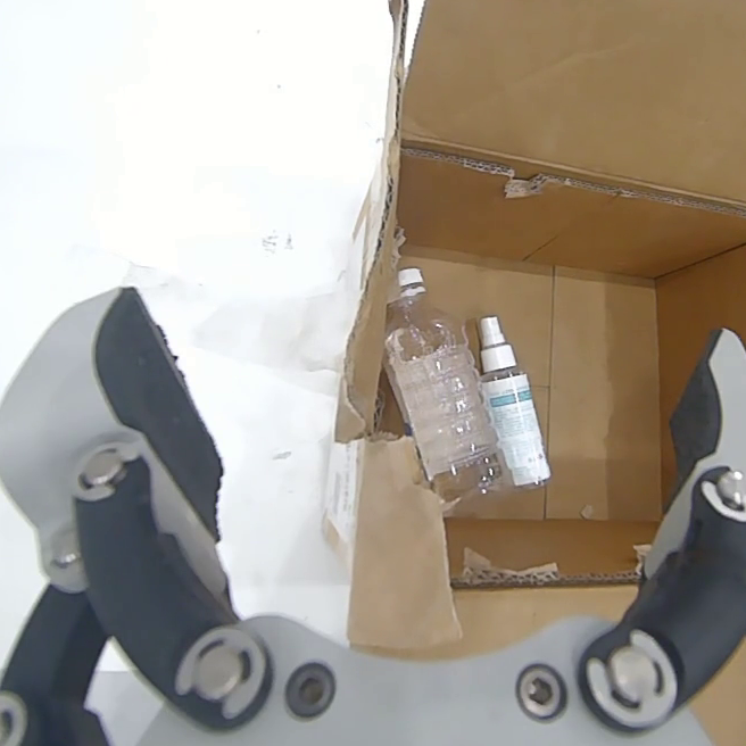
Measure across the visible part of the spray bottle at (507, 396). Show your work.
Actual size ≈ 13.9 cm
Endpoints: (485, 316), (533, 485)
Apparent size = √((533 - 485)² + (485 - 316)²) = 176 px
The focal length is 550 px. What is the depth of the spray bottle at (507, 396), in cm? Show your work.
Distance = focal length × actual size / apparent size = 550 × 13.9 / 176 = 43.4 cm
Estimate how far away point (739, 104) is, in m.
0.31
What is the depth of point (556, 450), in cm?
46.7
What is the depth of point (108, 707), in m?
0.35
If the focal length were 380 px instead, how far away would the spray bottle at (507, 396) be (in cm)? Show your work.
Distance = focal length × actual size / apparent size = 380 × 13.9 / 176 = 30.0 cm
